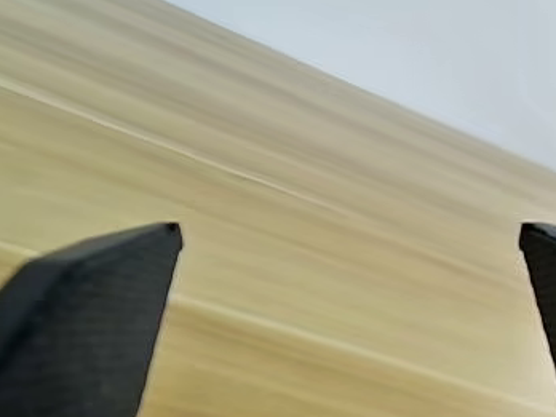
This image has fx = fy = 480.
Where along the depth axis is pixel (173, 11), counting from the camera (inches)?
Approx. 20.0 inches.
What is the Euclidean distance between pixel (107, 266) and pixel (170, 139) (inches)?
Approx. 9.6 inches.
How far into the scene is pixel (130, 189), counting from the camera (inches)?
Approx. 9.8 inches.
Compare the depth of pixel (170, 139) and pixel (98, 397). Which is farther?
Pixel (170, 139).
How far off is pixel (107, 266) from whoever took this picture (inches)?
Approx. 2.9 inches.
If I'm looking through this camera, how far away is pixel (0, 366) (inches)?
Approx. 2.1 inches.
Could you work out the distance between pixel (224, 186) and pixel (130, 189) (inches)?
Approx. 2.3 inches.
